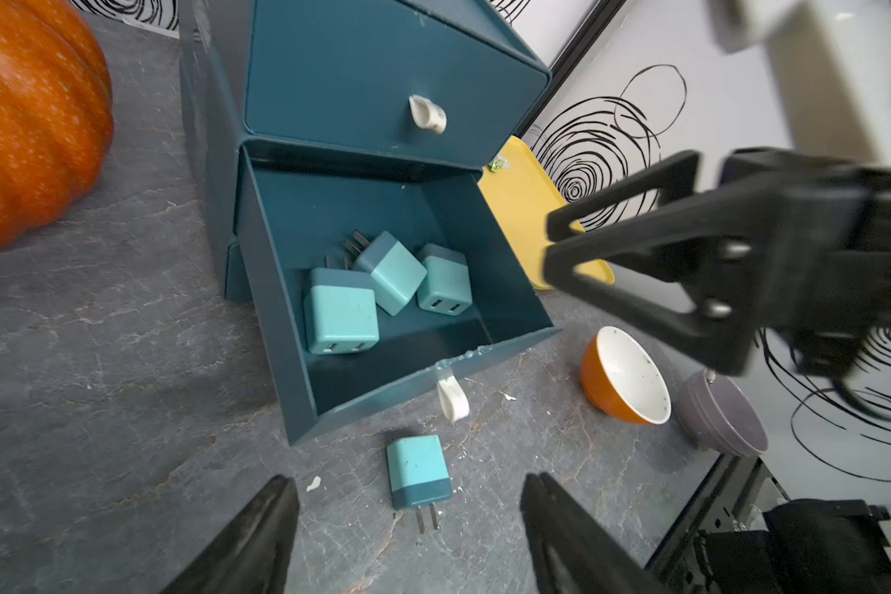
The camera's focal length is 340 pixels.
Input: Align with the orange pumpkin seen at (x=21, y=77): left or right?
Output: left
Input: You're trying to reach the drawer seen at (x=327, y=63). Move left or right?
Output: left
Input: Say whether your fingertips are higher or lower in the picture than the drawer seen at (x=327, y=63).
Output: lower
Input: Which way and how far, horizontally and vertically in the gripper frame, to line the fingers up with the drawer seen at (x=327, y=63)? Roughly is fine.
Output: left: 4 centimeters, then up: 11 centimeters
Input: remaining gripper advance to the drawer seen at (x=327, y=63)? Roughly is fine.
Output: about 12 centimeters
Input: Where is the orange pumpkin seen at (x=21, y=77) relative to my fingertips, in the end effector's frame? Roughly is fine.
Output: left: 20 centimeters, then up: 11 centimeters, then forward: 14 centimeters
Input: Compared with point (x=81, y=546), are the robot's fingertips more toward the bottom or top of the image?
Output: top
